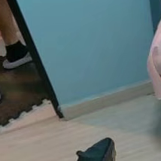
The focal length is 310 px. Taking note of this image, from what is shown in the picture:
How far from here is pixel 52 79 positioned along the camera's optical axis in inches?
47.36

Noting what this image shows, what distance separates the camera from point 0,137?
133.3 cm

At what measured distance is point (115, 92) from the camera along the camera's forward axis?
127.1 centimetres

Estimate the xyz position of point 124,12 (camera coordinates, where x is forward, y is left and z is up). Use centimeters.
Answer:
(108.8, -15.7, 23.5)

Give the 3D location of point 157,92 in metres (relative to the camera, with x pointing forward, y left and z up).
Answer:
(0.703, -0.180, -0.026)

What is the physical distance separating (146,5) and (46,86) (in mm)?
480

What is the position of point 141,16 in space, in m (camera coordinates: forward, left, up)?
(1.104, -0.221, 0.228)

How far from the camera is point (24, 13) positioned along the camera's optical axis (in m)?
1.051

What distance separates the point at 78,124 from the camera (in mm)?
1270

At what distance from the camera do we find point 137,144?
109.8 centimetres

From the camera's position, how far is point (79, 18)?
1081 millimetres

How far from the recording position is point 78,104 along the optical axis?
127.3 cm

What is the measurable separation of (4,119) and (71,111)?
0.313m

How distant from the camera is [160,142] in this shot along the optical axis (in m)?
1.074
